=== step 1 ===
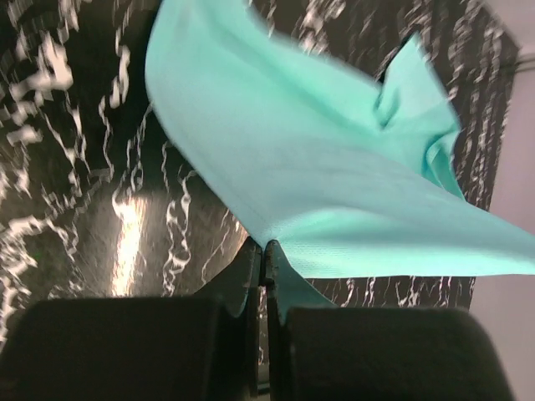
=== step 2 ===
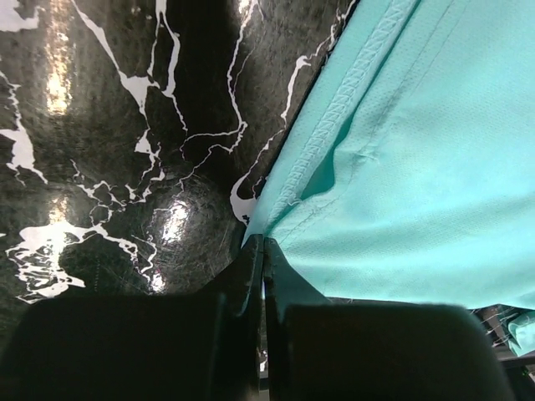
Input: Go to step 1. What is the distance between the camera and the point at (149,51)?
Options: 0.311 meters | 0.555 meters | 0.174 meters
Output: 0.311 meters
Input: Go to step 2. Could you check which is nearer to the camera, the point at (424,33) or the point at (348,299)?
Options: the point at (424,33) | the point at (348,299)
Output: the point at (424,33)
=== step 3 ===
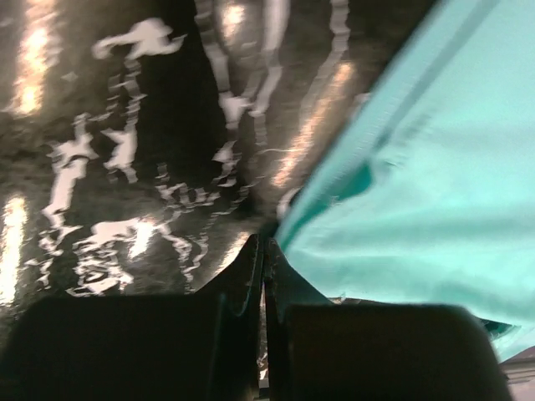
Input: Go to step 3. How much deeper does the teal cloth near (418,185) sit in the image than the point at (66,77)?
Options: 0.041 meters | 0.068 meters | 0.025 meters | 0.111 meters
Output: 0.068 meters
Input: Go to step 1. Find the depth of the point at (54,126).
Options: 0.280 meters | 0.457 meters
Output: 0.280 meters
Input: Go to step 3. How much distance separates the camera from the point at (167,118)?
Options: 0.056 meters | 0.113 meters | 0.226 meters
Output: 0.113 meters
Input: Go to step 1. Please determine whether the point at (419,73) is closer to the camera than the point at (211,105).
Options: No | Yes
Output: No
